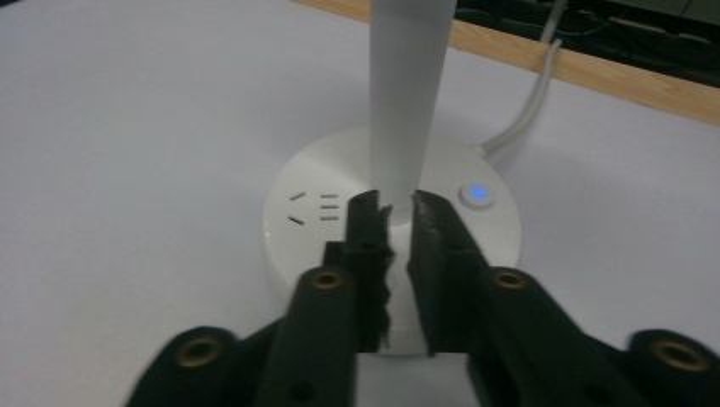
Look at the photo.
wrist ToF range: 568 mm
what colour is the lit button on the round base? Blue
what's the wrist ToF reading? 568 mm
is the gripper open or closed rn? Nearly closed, small gap
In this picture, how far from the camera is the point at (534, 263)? 7.2 inches
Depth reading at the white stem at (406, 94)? 4.4 inches
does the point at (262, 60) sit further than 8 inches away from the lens Yes
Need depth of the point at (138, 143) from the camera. 9.2 inches
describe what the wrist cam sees A dark two-fingered gripper is in front of a round white base with socket slots, a glowing blue button, an upright white post and a cable, on a pale surface with a wooden edge behind.
